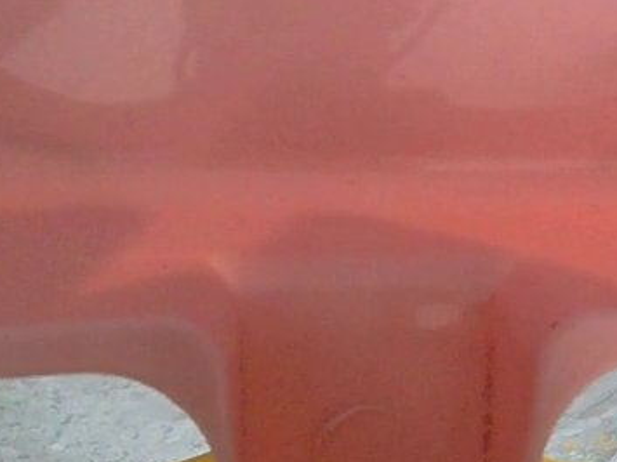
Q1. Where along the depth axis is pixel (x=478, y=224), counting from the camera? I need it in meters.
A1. Maybe 0.07 meters.

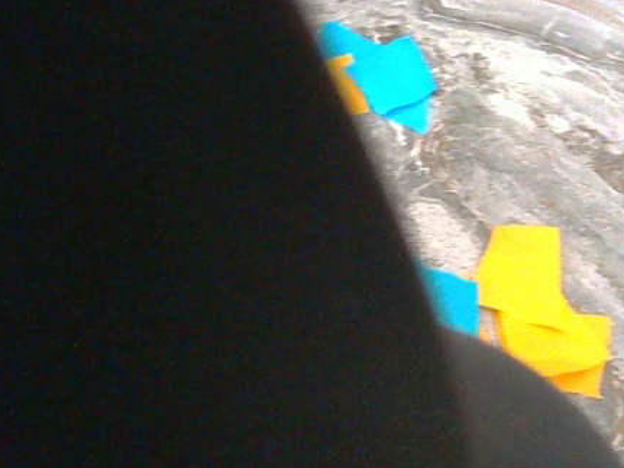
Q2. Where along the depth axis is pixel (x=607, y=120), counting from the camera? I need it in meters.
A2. Maybe 0.35 meters.

